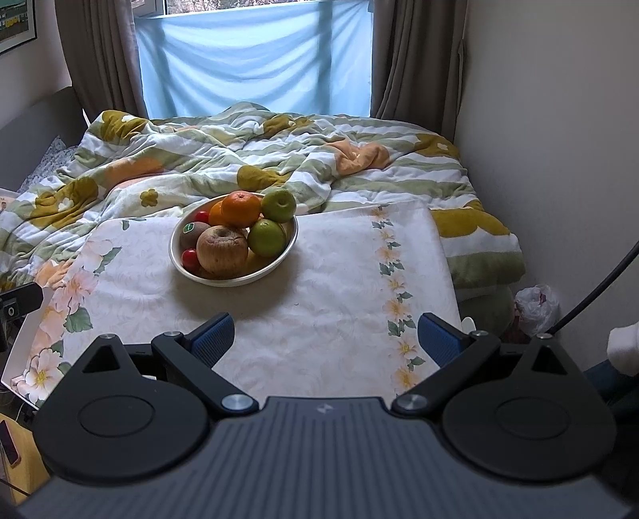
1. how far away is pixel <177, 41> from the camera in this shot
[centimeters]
Close to 118 centimeters.
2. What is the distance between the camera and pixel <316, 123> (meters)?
1.16 meters or so.
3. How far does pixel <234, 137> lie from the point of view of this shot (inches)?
The depth is 43 inches.
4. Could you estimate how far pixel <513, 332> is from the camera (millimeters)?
It's roughly 680 millimeters from the lens.
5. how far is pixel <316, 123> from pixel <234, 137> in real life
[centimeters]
It comes to 34 centimeters.
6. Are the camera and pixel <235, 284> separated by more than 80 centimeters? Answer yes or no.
no
